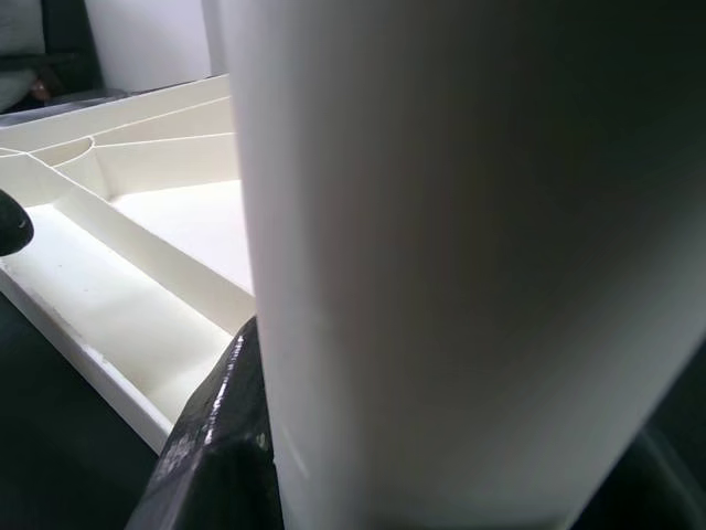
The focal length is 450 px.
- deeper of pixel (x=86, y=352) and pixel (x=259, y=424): pixel (x=86, y=352)
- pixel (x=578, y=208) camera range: 4.7 centimetres
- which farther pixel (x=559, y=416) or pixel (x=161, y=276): pixel (x=161, y=276)
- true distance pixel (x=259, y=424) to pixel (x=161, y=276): 13.4 centimetres
